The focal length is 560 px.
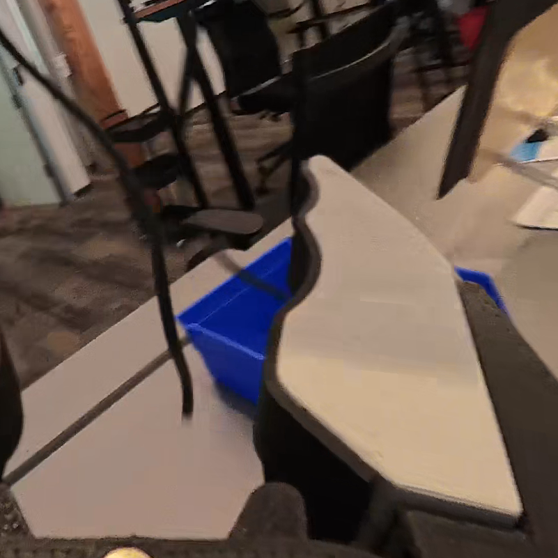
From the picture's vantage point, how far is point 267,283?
2.614 ft

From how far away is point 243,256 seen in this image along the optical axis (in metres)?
1.06

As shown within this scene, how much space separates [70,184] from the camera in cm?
437.7

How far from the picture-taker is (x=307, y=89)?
3.874 ft

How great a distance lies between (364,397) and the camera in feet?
0.26

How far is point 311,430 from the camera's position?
0.242 ft

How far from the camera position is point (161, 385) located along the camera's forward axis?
0.77m

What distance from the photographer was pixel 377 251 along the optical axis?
0.10 m

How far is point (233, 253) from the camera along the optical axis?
42.05 inches
